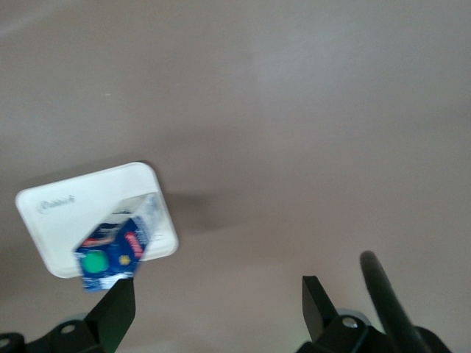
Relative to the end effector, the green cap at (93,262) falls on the left.
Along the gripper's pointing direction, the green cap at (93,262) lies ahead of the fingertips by 23.7 centimeters.
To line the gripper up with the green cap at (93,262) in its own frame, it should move 19.4 centimeters left and 9.1 centimeters down.
